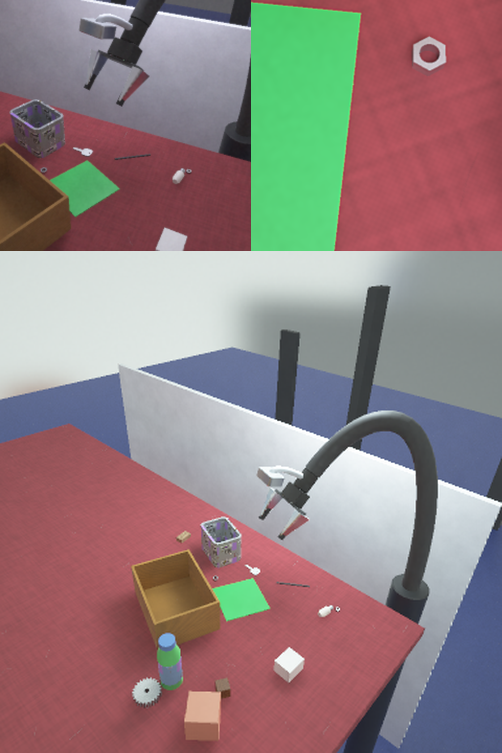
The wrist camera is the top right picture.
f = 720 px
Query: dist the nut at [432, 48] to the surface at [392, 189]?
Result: 61 millimeters.
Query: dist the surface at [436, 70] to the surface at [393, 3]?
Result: 35 millimeters.
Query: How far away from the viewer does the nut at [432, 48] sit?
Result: 298 millimeters.
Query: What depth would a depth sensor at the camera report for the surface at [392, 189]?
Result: 283 millimeters.
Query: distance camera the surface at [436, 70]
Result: 297 millimeters.
